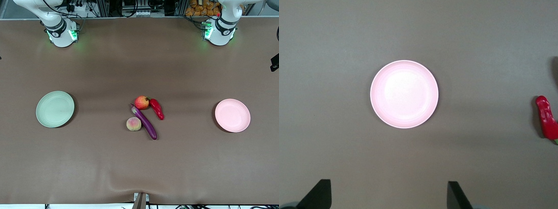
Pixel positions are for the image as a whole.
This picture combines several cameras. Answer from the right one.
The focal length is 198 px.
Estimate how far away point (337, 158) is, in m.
0.65
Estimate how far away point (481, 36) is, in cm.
55.4
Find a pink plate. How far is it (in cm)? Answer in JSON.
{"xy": [404, 94], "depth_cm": 58.6}
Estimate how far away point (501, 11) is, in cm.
53.9
